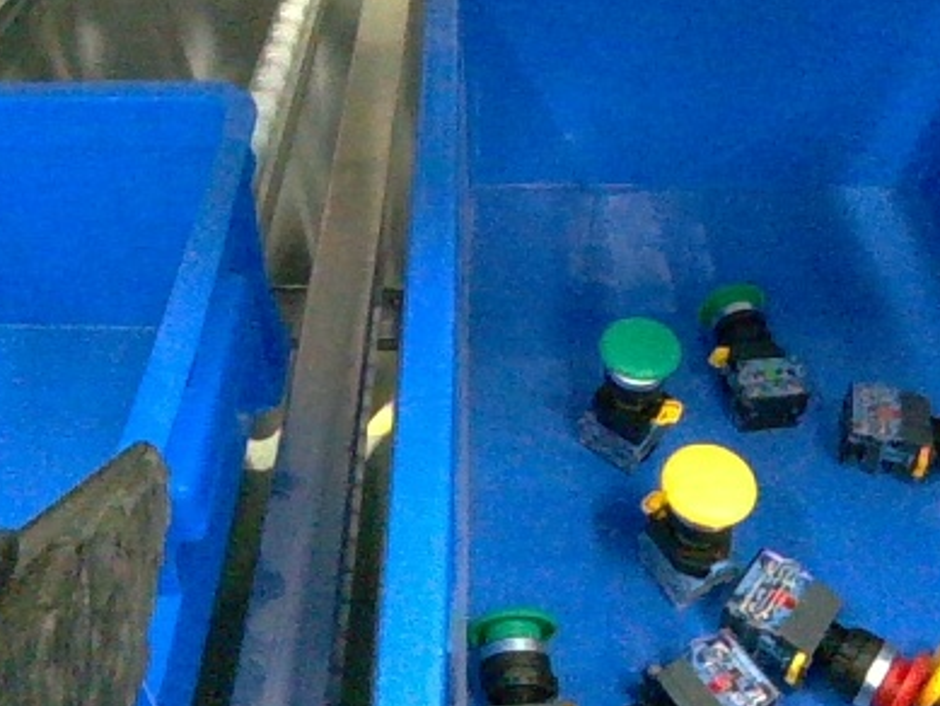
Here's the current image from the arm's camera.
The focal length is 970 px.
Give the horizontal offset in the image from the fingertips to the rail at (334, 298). left by 3.1 in
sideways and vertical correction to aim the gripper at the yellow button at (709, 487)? right by 3.7 in, down by 8.4 in
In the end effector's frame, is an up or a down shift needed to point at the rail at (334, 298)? down
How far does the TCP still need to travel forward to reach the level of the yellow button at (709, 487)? 8.8 in
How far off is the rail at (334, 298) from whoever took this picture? 20.5 in
